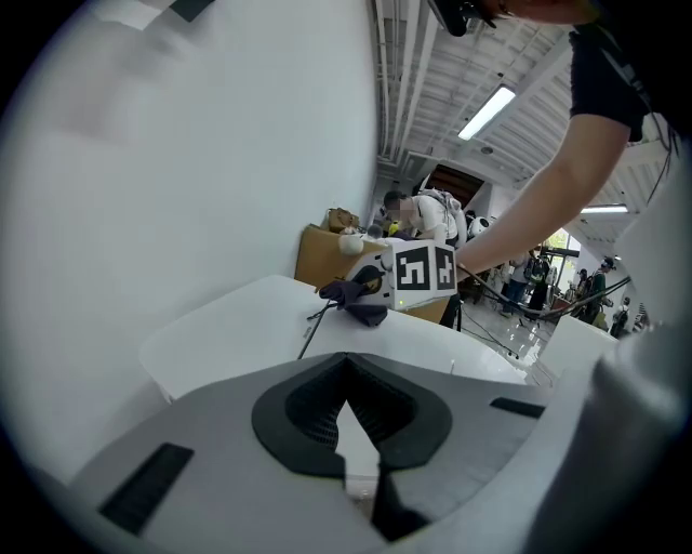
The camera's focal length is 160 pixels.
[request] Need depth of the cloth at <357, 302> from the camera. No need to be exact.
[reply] 0.30 meters
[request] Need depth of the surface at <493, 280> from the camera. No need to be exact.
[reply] 2.70 meters
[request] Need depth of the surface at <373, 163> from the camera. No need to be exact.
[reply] 2.85 meters
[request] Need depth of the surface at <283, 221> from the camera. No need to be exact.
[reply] 0.62 meters
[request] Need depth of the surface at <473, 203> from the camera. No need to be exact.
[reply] 3.55 meters
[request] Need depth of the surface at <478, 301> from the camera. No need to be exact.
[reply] 2.95 meters
